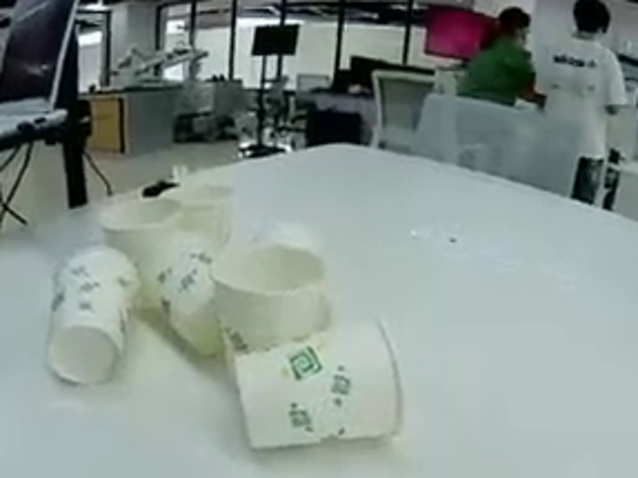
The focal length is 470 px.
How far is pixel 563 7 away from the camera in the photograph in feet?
12.937

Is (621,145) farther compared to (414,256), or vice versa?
(621,145)

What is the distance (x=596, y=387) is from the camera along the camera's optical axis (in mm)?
322

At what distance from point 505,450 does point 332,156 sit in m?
0.949

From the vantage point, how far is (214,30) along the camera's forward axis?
5.132 m

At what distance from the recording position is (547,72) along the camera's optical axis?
6.776 feet

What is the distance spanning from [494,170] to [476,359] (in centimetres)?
92.9

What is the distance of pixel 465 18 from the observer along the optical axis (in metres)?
2.719

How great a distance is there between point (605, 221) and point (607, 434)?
761mm

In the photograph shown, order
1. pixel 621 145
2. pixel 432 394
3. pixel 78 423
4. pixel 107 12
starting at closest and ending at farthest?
pixel 78 423, pixel 432 394, pixel 621 145, pixel 107 12

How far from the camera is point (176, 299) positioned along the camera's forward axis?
0.327 m

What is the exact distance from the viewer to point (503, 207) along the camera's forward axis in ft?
2.779

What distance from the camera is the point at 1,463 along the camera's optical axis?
0.676 feet

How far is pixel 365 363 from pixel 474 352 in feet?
0.530

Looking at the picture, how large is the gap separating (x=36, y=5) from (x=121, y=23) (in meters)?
5.240

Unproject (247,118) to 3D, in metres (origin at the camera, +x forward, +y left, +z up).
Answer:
(4.981, 0.760, 1.326)

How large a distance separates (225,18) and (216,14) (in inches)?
5.07

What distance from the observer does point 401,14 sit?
4.864 m

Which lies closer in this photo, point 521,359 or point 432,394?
point 432,394

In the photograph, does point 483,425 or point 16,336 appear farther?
point 16,336

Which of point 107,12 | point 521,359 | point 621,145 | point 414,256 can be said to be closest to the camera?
point 521,359

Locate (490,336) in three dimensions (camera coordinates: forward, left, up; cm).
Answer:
(38.8, -15.1, -8.2)

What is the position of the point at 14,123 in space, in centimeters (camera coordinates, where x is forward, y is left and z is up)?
(50.8, 39.0, 16.8)
